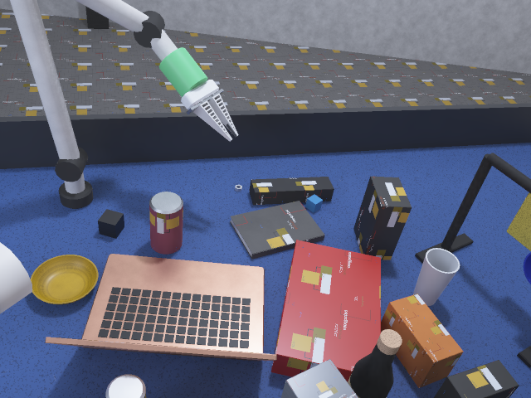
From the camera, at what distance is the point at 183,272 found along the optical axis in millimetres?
1038

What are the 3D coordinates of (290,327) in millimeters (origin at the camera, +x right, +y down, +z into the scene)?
(44, 226, 913)

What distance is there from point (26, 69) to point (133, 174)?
214.5 cm

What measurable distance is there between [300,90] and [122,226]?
2.277 m

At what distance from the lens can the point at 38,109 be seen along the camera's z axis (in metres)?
2.711

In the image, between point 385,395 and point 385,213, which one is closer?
point 385,395

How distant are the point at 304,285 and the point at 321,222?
0.852 ft

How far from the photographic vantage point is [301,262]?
1.036 metres

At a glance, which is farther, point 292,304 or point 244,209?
point 244,209

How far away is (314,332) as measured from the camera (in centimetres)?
91.3

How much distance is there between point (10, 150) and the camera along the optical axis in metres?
1.197

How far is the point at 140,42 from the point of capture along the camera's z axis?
1.037 metres

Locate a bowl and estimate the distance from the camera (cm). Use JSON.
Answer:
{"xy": [64, 279], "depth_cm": 99.8}

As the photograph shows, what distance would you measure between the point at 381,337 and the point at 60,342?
437mm

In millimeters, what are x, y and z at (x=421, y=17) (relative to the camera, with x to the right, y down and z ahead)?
(1074, -1245, 3578)

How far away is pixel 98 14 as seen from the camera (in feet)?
11.340

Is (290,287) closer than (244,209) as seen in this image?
Yes

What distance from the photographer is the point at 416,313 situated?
0.941m

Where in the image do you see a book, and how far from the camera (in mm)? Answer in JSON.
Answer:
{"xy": [275, 229], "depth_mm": 1159}
